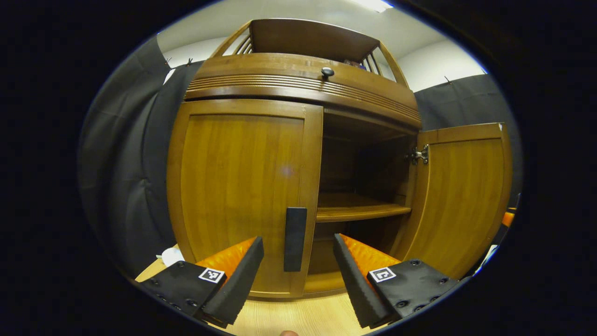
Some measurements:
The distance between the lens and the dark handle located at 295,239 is 21 centimeters.
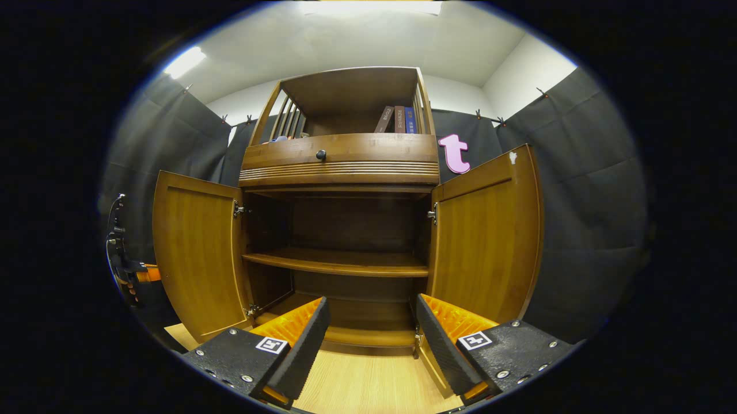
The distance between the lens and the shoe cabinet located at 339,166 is 41 centimeters.
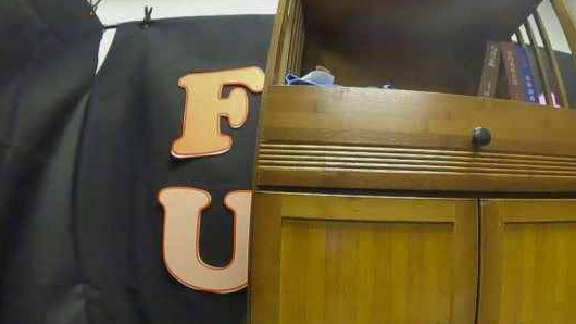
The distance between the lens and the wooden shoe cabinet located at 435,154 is 40 centimeters.
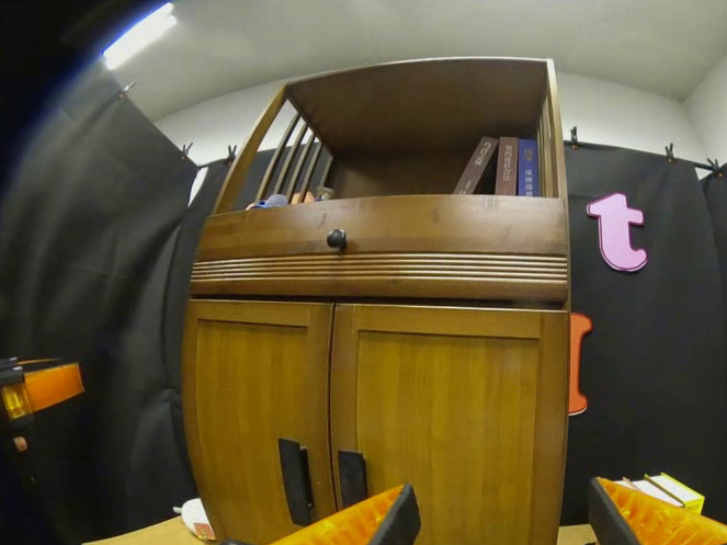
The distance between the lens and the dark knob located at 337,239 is 43 centimeters.
